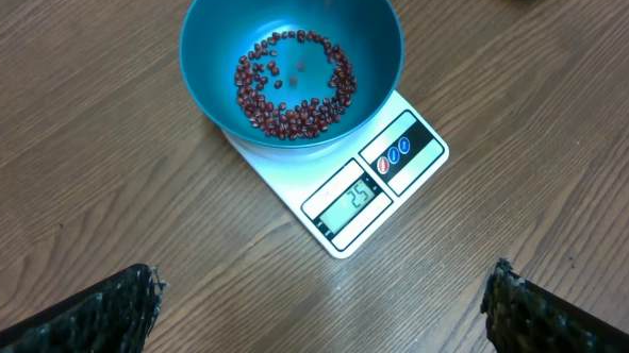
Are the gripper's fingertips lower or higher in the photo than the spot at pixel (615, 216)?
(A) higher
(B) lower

(B) lower

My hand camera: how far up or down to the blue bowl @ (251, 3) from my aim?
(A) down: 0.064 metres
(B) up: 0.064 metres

(B) up: 0.064 metres

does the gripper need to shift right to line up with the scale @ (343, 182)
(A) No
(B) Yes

(B) Yes

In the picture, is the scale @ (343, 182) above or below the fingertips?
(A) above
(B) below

(A) above

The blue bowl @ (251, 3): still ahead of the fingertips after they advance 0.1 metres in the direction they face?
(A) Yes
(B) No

(A) Yes

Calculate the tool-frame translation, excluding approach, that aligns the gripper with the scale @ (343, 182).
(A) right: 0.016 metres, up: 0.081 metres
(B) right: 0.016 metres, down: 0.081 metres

(B) right: 0.016 metres, down: 0.081 metres

